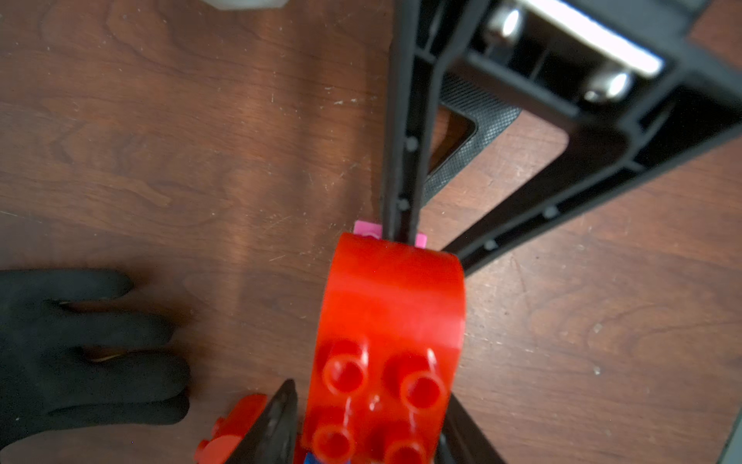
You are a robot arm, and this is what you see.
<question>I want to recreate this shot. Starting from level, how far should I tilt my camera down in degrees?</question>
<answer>Around 84 deg.</answer>
